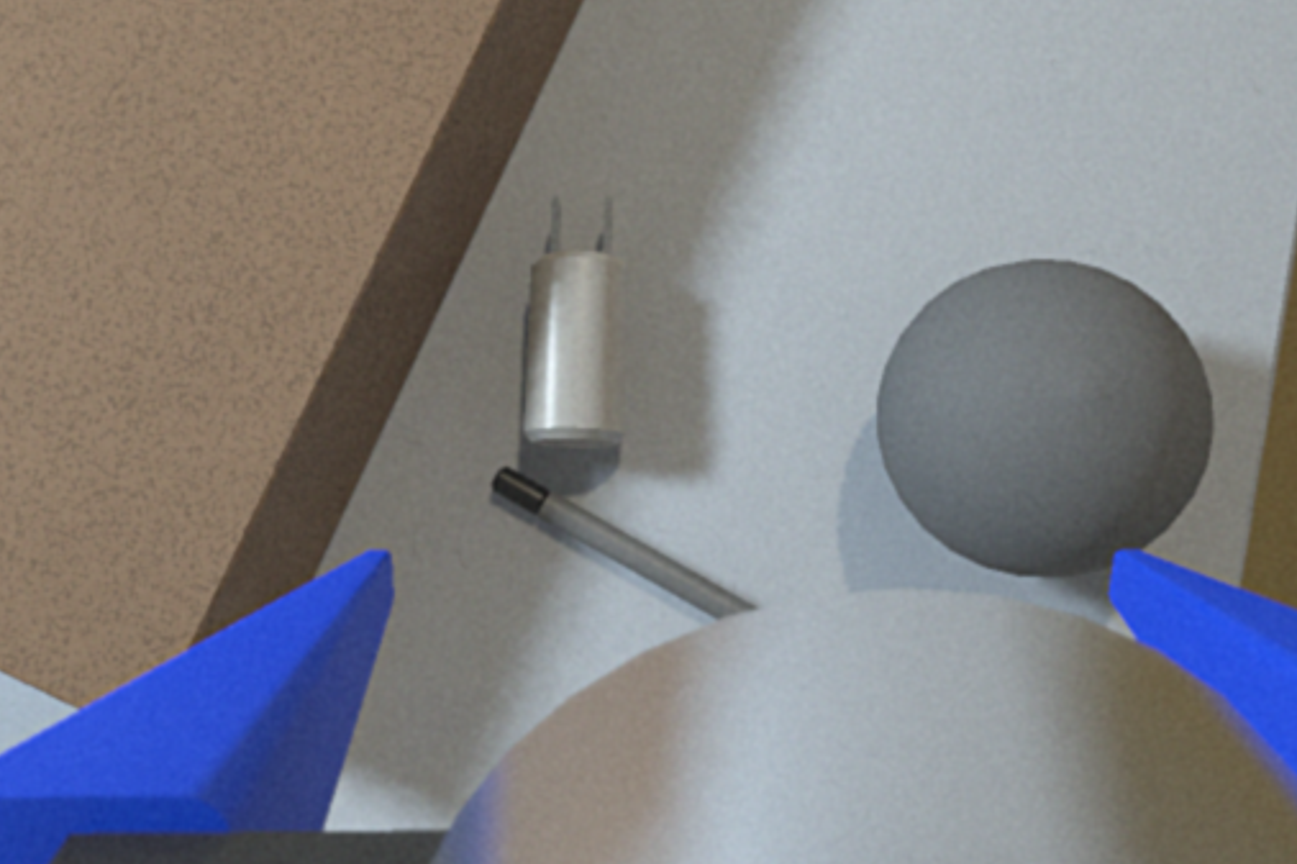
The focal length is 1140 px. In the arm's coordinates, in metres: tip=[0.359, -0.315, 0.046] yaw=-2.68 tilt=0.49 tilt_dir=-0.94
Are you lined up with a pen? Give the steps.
Pen: pixel (619, 544)
Where the gripper would land: (739, 579)
Error right in the image ≈ -0.028 m
Error up in the image ≈ 0.008 m
Image right, in the arm's axes = (cos(yaw), sin(yaw)) = (cos(-2.68), sin(-2.68)) = (-0.895, -0.445)
Image up, in the arm's axes = (-sin(yaw), cos(yaw)) = (0.445, -0.895)
Move = error right × image right + error up × image up = -0.028 × (-0.895, -0.445) + 0.008 × (0.445, -0.895) = (0.029, 0.005) m
Goal = tip + move = (0.359, -0.315) + (0.029, 0.005) = (0.388, -0.310) m
Distance to move = √(0.029² + 0.005²) = 0.029 m
Lined up (within 0.02 m)? 0.029 ≥ 0.02, so no
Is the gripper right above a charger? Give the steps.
Charger: pixel (578, 344)
Where the gripper would land: (739, 579)
Error right in the image ≈ -0.036 m
Error up in the image ≈ 0.053 m
Image right, in the arm's axes = (cos(yaw), sin(yaw)) = (cos(-2.68), sin(-2.68)) = (-0.895, -0.445)
Image up, in the arm's axes = (-sin(yaw), cos(yaw)) = (0.445, -0.895)
Move = error right × image right + error up × image up = -0.036 × (-0.895, -0.445) + 0.053 × (0.445, -0.895) = (0.056, -0.031) m
Goal = tip + move = (0.359, -0.315) + (0.056, -0.031) = (0.415, -0.346) m
Distance to move = √(0.056² + (-0.031)²) = 0.064 m
Lined up (within 0.02 m)? 0.064 ≥ 0.02, so no
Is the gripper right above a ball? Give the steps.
Ball: pixel (1044, 419)
Where the gripper would land: (739, 579)
Error right in the image ≈ 0.055 m
Error up in the image ≈ 0.029 m
Image right, in the arm's axes = (cos(yaw), sin(yaw)) = (cos(-2.68), sin(-2.68)) = (-0.895, -0.445)
Image up, in the arm's axes = (-sin(yaw), cos(yaw)) = (0.445, -0.895)
Move = error right × image right + error up × image up = 0.055 × (-0.895, -0.445) + 0.029 × (0.445, -0.895) = (-0.036, -0.050) m
Goal = tip + move = (0.359, -0.315) + (-0.036, -0.050) = (0.323, -0.365) m
Distance to move = √((-0.036)² + (-0.050)²) = 0.062 m
Lined up (within 0.02 m)? 0.062 ≥ 0.02, so no
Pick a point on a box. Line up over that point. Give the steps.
Box: pixel (44, 157)
Where the gripper would land: (739, 579)
Error right in the image ≈ -0.149 m
Error up in the image ≈ 0.089 m
Image right, in the arm's axes = (cos(yaw), sin(yaw)) = (cos(-2.68), sin(-2.68)) = (-0.895, -0.445)
Image up, in the arm's axes = (-sin(yaw), cos(yaw)) = (0.445, -0.895)
Move = error right × image right + error up × image up = -0.149 × (-0.895, -0.445) + 0.089 × (0.445, -0.895) = (0.173, -0.013) m
Goal = tip + move = (0.359, -0.315) + (0.173, -0.013) = (0.532, -0.328) m
Distance to move = √(0.173² + (-0.013)²) = 0.173 m
Lined up before moving (within 0.02 m)? 0.173 ≥ 0.02, so no
